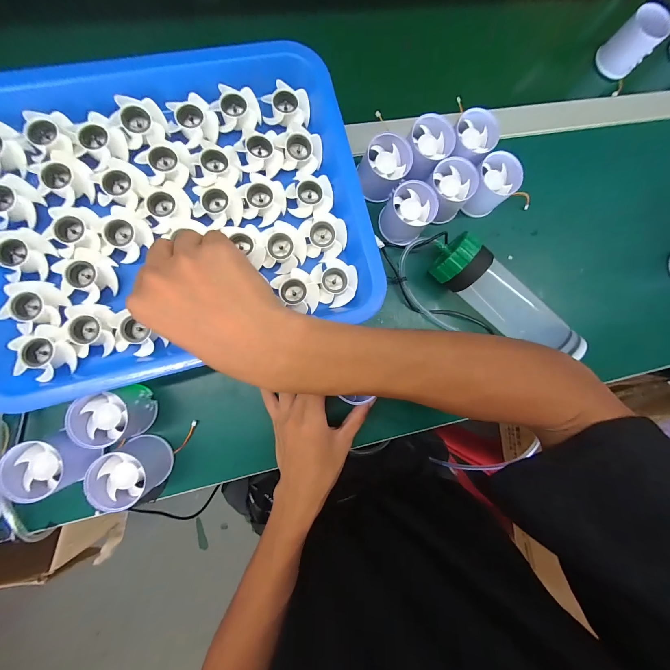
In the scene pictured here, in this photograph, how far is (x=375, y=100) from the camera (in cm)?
103.4

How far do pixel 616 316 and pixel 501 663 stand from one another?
0.439 m

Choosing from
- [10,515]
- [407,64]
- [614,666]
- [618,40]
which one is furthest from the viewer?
[407,64]

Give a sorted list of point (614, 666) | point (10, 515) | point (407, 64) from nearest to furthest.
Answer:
point (614, 666) → point (10, 515) → point (407, 64)

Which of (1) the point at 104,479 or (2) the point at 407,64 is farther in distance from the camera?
(2) the point at 407,64

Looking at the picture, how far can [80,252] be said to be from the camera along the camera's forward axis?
0.238 meters

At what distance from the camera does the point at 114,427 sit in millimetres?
270

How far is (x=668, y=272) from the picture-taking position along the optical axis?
403 millimetres

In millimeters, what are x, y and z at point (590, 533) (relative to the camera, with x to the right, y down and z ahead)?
(152, 118, 170)

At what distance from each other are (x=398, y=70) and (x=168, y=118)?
41.04 inches

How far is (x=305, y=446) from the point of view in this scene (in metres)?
0.273

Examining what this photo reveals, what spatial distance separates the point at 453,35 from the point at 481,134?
2.732ft

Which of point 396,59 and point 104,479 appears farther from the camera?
point 396,59

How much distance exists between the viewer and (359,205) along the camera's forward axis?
0.845 ft

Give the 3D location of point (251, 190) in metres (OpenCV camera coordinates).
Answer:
(-0.075, -0.130, 0.255)

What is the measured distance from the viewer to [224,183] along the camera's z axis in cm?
25.6

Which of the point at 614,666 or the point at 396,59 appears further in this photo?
the point at 396,59

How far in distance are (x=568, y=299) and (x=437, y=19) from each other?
0.951 m

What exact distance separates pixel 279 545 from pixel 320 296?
0.250 meters

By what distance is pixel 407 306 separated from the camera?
0.353 metres

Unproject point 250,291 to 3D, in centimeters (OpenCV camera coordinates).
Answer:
(-5.1, -2.6, 17.1)

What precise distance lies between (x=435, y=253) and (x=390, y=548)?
32.9cm

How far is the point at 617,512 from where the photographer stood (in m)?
0.165
